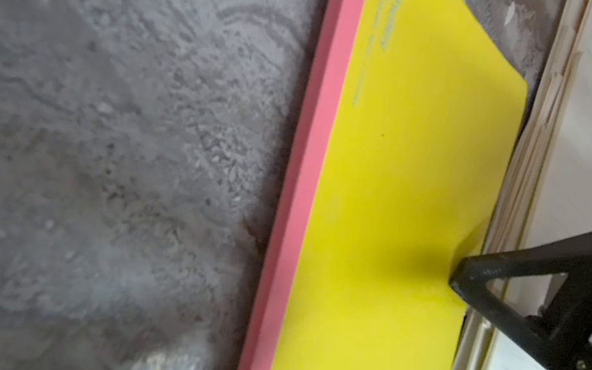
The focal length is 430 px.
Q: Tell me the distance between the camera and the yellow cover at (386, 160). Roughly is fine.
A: The distance from the camera to the yellow cover at (386, 160) is 14 centimeters.
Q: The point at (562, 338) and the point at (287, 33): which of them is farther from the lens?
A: Of the point at (562, 338) and the point at (287, 33), the more distant from the viewpoint is the point at (562, 338).
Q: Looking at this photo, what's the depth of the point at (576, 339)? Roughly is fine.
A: From where the picture was taken, the point at (576, 339) is about 20 centimeters away.
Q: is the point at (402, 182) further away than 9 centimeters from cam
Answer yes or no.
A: Yes
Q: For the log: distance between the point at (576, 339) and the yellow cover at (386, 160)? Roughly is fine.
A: The segment joining the point at (576, 339) and the yellow cover at (386, 160) has a length of 14 centimeters.
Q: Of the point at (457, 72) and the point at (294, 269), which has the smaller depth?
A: Looking at the point at (457, 72) and the point at (294, 269), the camera sits closer to the point at (294, 269).
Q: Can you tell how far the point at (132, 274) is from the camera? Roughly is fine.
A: Seen from the camera, the point at (132, 274) lies at a depth of 8 centimeters.
